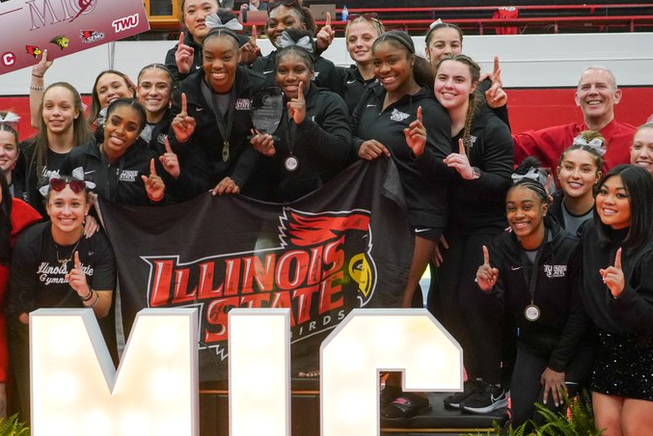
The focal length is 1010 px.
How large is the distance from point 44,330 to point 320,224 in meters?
1.48

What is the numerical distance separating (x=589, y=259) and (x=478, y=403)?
952mm

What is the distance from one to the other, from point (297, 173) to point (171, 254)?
0.83 metres

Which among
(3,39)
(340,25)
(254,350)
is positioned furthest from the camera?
(340,25)

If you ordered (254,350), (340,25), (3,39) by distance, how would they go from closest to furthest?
(254,350) < (3,39) < (340,25)

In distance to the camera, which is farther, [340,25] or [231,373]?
[340,25]

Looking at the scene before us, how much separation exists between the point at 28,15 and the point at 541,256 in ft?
13.1

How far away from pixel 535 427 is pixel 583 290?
739 mm

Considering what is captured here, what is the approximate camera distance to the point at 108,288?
5.00 m

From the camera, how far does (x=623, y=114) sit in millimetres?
15147

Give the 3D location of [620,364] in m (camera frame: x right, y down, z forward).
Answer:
(1.35, 0.67, 4.71)

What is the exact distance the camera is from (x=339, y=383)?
4.62 meters

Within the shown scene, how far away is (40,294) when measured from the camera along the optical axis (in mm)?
4928

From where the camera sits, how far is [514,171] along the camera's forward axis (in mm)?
5474

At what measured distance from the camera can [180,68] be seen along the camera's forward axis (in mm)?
5765

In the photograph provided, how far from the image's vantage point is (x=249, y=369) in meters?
4.61

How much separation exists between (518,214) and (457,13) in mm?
12427

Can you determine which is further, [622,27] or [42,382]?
[622,27]

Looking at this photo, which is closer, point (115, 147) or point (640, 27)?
point (115, 147)

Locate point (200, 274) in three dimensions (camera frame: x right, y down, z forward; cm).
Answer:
(-65, 29, 518)

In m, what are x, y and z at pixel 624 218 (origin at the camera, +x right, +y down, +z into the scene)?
(1.33, 0.00, 4.58)

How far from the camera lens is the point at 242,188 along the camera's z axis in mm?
5454

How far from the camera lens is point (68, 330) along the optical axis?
4659mm
